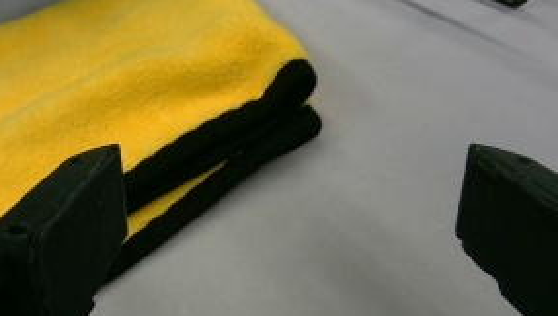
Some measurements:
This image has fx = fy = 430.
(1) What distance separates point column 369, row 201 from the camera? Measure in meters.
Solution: approximately 0.168 meters
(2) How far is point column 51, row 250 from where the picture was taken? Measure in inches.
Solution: approximately 2.5 inches
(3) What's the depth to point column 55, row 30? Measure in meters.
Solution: approximately 0.224 meters
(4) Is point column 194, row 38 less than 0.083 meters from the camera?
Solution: no
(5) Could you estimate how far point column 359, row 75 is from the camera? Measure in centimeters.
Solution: approximately 20.2 centimeters
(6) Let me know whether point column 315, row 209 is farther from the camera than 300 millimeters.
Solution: no
